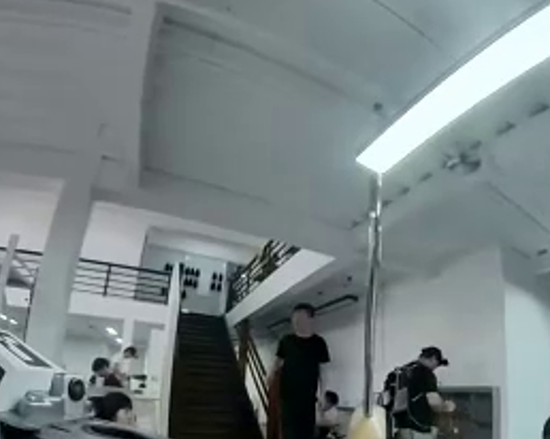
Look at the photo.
Along the camera's viewing axis, pixel (403, 233) is 3.1 m out.
Pixel (497, 418) is farther from the camera than pixel (536, 107) by 0.4 m.
Checking pixel (293, 160) against pixel (286, 241), the one with less depth is pixel (293, 160).
The estimated depth of pixel (406, 316) from the camera is 3.7 m.
